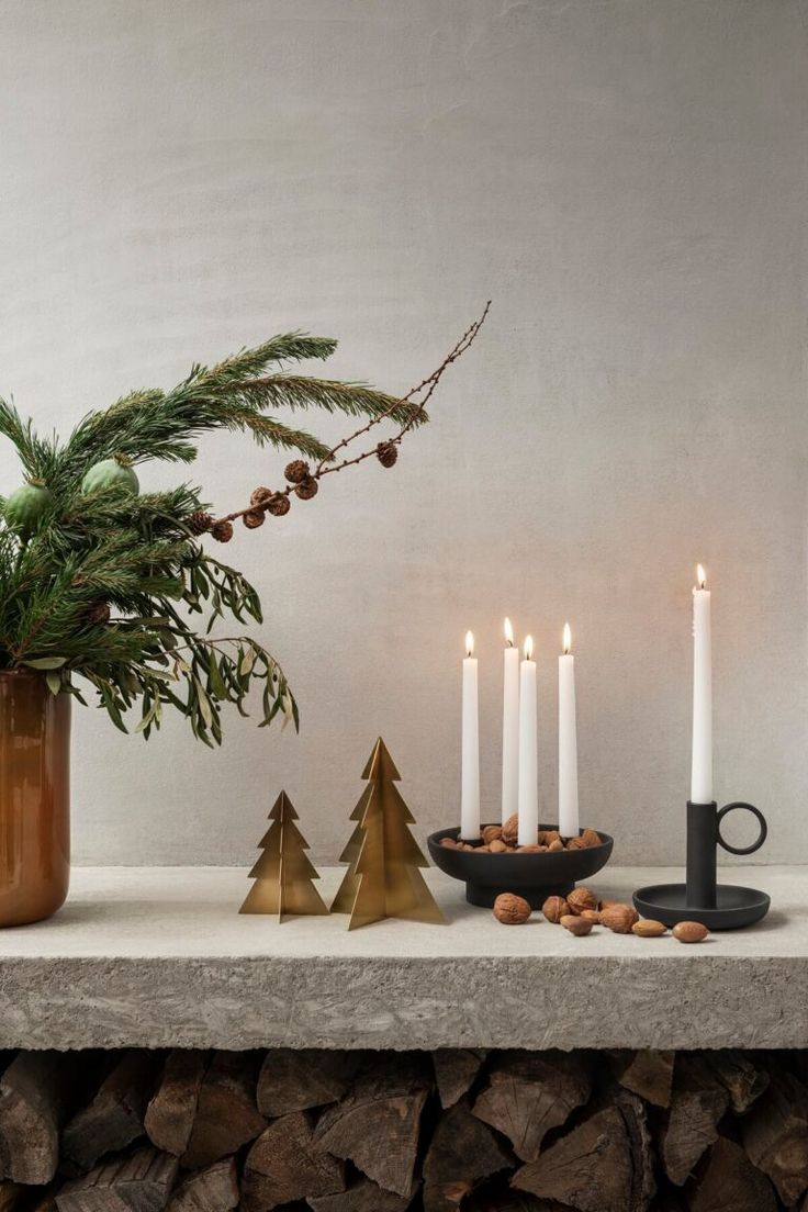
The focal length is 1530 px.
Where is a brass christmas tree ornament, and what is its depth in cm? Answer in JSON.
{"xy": [384, 853], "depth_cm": 166.6}
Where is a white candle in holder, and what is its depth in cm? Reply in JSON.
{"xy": [700, 696], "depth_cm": 164.2}
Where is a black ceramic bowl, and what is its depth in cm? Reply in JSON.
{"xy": [518, 870], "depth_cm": 164.5}
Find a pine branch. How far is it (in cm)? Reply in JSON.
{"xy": [328, 396], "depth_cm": 175.3}
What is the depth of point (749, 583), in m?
1.943
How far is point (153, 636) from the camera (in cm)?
162.4
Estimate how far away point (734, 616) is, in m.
1.940
